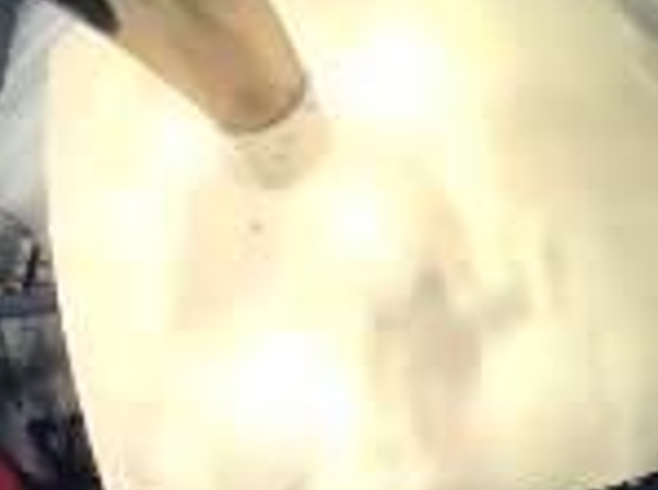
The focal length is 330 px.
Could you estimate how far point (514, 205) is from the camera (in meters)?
0.280

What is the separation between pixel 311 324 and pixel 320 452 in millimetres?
123

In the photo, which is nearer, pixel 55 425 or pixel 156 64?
pixel 156 64

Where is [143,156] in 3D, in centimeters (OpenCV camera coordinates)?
(-20.4, -11.4, 35.2)

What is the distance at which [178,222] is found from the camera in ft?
1.080

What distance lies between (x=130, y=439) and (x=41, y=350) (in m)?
1.410

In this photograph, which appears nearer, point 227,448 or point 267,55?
point 267,55

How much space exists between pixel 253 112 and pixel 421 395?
281 millimetres

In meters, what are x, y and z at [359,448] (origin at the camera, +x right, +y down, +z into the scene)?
(0.036, 0.179, 0.264)

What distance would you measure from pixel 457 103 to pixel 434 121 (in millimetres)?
29

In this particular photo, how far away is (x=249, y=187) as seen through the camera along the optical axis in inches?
12.64

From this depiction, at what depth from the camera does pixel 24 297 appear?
0.852m

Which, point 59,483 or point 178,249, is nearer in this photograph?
point 178,249

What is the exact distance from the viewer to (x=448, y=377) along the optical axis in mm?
264

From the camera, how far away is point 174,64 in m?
0.205

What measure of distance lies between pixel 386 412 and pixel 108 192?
39.5 centimetres

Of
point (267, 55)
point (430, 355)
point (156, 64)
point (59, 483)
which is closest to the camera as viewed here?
point (156, 64)

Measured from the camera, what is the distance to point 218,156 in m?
0.332

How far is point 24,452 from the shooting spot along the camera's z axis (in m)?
1.063

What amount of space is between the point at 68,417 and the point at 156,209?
1442 mm

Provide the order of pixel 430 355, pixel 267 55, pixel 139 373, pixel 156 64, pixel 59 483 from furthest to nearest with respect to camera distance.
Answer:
pixel 59 483
pixel 139 373
pixel 430 355
pixel 267 55
pixel 156 64

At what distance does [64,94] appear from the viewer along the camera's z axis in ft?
1.325

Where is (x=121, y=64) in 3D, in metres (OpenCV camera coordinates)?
(-0.256, -0.268, 0.386)
